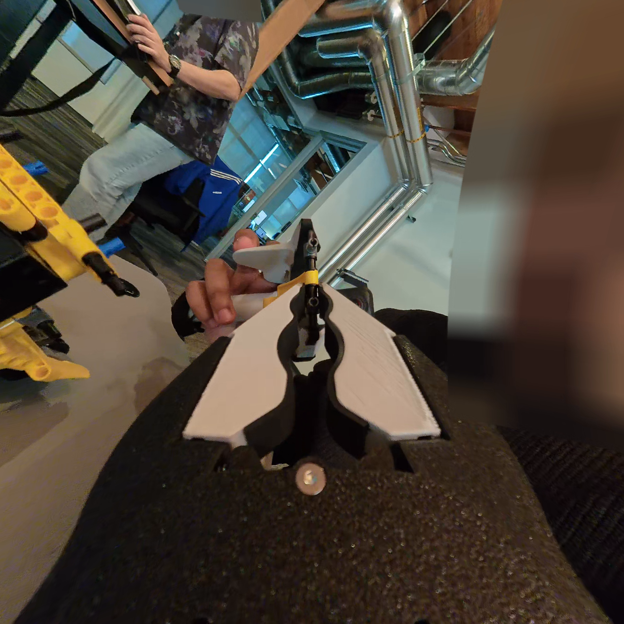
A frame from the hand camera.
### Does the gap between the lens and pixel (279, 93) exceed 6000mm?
No.

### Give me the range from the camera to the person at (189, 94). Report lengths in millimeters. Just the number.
1206

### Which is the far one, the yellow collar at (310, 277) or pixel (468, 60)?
pixel (468, 60)

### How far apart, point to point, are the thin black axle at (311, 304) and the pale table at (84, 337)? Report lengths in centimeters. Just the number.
20

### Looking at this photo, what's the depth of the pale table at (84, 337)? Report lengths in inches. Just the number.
8

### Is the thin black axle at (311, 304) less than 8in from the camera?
Yes.

